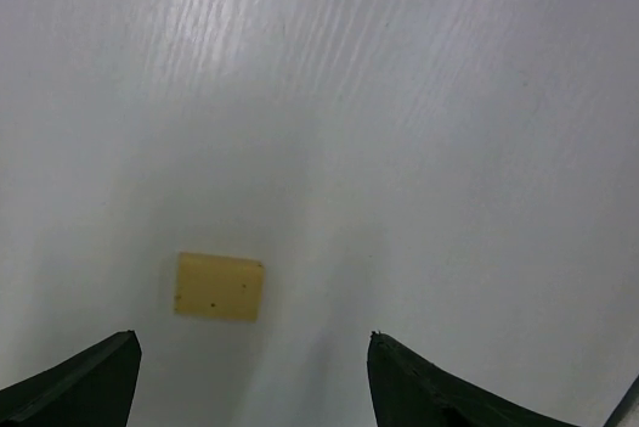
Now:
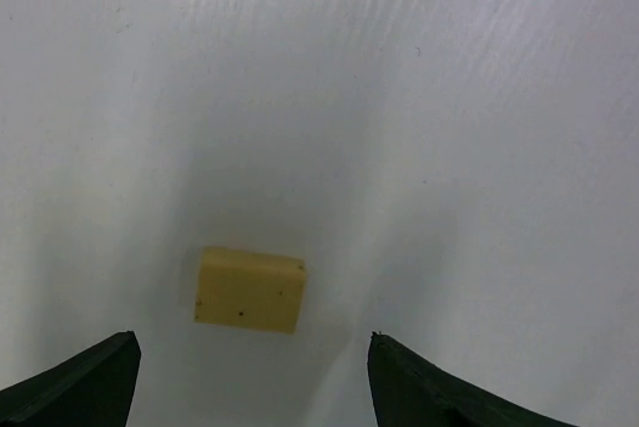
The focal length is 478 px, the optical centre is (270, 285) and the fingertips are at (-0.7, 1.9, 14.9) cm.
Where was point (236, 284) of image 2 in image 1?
[208, 279]
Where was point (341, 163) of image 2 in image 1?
[287, 185]
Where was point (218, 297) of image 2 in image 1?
[193, 291]
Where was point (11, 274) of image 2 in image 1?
[15, 282]
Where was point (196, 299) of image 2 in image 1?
[175, 294]
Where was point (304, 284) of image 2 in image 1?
[263, 279]
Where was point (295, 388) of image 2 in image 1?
[260, 375]
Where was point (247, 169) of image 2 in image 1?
[213, 189]
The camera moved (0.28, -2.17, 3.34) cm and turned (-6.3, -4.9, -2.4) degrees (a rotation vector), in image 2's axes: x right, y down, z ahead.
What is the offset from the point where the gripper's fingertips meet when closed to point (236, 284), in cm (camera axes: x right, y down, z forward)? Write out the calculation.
Same point in image 1: (208, 279)
Lens distortion: small
Without the rotation = (208, 279) rotated by (6.3, 4.9, 2.4) degrees = (250, 225)
Parallax in y = 225 - 284 = -59 px
Pixels from centre = 225 - 285 = -60 px
Depth = (focal length * move down - pixels from centre * move ahead) / parallax = (478 * (-2.17) - (-60) * 3.34) / (-59) = (-1037.26 - (-200.4)) / (-59) = -836.86 / (-59) = 14.2 cm
Right of the camera = (x - centre x) * depth / focal length = (236 - 270) * 14.2 / 478 = -1.0 cm
Down from the camera = (y - centre y) * depth / focal length = (284 - 285) * 14.2 / 478 = 0.0 cm
From the fingertips = (right, down, depth) - fingertips = (-1.0, 0.0, 14.2) - (-0.7, 1.9, 14.9) = (-0.3, -1.9, -0.7) cm
Between the fingers? maybe
